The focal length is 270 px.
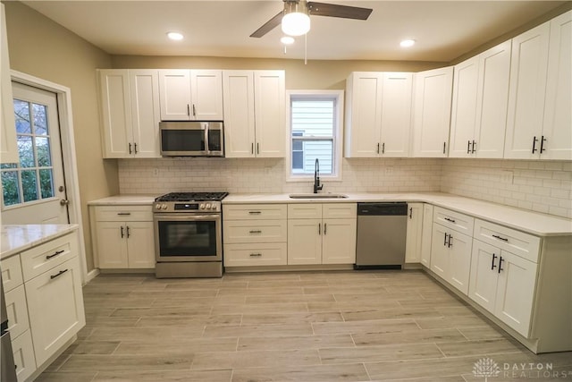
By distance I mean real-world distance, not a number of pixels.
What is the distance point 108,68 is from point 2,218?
7.31 ft

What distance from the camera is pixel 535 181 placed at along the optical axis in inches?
100

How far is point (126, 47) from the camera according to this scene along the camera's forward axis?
3.26 meters

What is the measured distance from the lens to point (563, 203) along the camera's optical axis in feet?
7.54

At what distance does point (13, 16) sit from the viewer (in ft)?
7.18

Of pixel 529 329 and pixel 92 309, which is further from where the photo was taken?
pixel 92 309

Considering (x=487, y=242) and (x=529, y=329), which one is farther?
(x=487, y=242)

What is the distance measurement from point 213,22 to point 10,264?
248 centimetres

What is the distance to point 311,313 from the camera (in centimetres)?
248

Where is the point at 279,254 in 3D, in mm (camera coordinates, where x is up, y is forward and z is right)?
(-780, 3326, -82)

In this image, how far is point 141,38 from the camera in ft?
9.75

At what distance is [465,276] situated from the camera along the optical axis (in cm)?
260

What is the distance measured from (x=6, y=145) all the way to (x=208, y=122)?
1.90m

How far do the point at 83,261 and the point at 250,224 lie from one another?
1880 mm

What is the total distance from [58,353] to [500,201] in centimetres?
422

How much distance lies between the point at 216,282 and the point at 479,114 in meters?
3.37

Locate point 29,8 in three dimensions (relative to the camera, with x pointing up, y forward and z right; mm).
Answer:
(1566, 2322, -2206)

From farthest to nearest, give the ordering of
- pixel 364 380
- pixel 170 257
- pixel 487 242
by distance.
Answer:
1. pixel 170 257
2. pixel 487 242
3. pixel 364 380

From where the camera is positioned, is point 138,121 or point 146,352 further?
point 138,121

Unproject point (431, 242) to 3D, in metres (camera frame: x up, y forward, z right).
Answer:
(-0.61, 3.16, 1.70)

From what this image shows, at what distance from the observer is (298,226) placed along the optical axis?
10.8 ft

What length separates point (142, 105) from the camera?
3.33 m

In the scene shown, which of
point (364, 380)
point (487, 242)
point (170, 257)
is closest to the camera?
point (364, 380)
